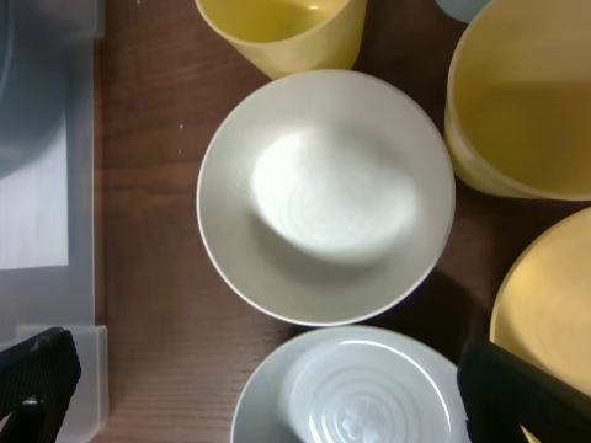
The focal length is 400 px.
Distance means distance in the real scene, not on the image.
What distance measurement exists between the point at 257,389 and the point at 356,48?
181 millimetres

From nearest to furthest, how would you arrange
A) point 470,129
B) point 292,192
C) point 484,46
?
point 484,46 → point 470,129 → point 292,192

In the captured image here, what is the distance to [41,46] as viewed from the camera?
10.73 inches

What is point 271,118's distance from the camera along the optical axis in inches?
8.30

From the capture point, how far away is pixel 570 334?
20.1cm

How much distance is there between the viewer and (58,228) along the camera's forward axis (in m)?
0.267

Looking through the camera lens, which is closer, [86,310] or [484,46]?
[484,46]

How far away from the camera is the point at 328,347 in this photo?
218mm

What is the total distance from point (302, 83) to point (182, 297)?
0.482ft

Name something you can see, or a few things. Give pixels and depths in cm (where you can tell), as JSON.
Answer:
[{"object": "white bowl", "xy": [324, 195], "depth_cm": 22.9}, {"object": "yellow cup", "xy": [285, 30]}]

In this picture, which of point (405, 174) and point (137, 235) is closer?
point (405, 174)

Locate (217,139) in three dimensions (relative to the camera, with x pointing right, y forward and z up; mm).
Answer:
(-39, 196, 41)

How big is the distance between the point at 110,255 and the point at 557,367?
0.261 m

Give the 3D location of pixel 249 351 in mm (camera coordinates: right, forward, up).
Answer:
(-28, 236, -77)

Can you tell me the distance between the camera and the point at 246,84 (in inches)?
9.70

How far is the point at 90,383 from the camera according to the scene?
0.828ft

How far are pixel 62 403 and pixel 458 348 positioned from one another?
0.614ft

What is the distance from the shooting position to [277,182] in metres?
0.235
